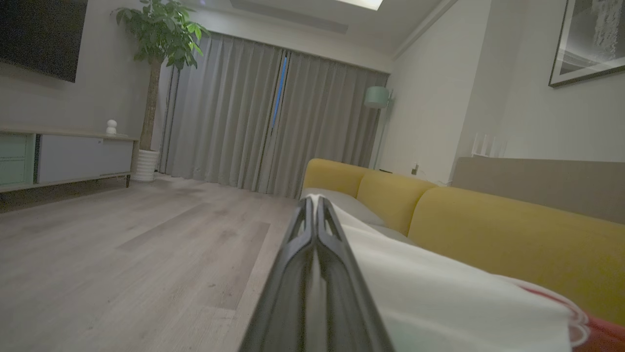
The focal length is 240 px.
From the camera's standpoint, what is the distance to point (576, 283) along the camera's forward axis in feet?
1.857

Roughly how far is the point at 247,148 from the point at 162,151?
1.168 metres

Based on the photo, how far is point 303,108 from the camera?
3.412m

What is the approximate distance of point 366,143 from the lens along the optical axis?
354.2 cm

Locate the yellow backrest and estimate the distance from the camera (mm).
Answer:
[512,234], 785 mm

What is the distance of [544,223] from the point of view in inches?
28.15

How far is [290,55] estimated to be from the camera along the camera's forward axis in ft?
10.881

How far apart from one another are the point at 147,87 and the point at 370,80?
2.883 meters

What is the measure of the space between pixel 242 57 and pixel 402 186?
287.4cm

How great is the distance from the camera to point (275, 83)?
10.978 ft

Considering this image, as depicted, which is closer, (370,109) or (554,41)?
(554,41)

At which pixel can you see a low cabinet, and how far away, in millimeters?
[69,156], 1594 millimeters

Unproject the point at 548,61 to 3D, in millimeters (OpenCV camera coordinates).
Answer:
(1411, -748, 1345)

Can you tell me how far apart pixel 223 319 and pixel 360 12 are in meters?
3.183

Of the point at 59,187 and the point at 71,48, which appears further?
the point at 59,187

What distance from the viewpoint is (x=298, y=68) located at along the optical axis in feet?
10.965

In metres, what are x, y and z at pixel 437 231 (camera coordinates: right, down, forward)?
(0.628, 0.225, 1.187)

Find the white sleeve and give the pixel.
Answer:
(439, 298)

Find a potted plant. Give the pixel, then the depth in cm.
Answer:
(161,34), 232.1 cm

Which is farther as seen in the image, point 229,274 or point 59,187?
point 59,187

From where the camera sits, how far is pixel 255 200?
2.930 metres
